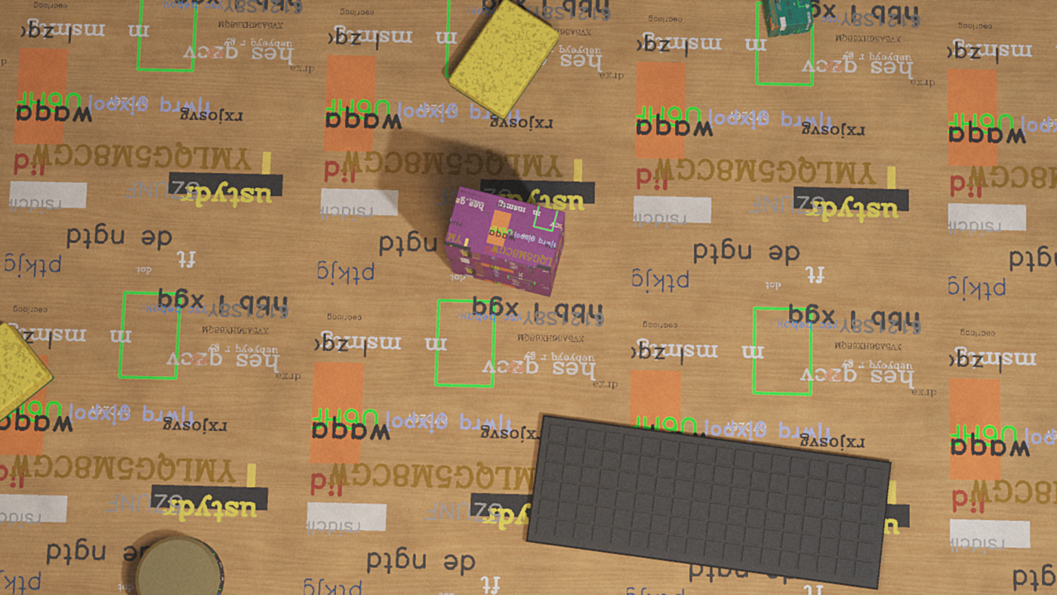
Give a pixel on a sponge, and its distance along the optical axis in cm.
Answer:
(503, 59), 198.3 cm

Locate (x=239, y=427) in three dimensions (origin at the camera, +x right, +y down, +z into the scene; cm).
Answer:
(-29.8, 13.4, 195.4)

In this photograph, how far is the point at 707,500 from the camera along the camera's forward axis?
1923mm

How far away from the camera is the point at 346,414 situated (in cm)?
195.4

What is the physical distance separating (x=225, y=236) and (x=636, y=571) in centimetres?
55.0

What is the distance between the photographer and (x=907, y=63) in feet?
6.57

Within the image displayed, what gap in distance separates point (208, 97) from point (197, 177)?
0.285ft

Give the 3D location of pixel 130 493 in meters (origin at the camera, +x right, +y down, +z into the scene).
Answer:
(-0.408, 0.201, 1.945)

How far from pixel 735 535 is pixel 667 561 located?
2.90 inches

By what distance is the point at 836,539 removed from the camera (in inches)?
75.41

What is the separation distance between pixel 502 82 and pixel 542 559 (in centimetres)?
49.5

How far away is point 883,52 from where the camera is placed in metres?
2.00

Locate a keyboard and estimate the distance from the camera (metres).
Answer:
(710, 502), 1.922 metres

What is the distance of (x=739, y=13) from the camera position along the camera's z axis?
6.603 ft

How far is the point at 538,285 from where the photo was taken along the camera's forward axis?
6.272 ft

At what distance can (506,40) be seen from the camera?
78.17 inches
